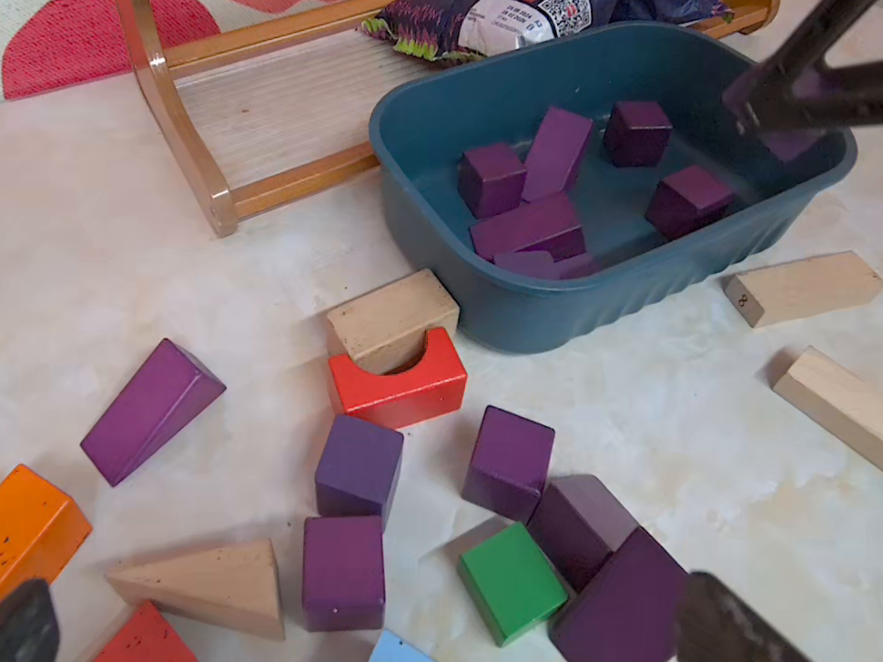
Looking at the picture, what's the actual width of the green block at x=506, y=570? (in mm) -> ~32 mm
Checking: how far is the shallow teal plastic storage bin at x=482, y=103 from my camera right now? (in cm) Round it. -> ~37 cm
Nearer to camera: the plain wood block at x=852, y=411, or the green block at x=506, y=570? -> The green block
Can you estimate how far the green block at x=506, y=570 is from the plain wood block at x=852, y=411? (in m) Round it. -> ~0.18 m
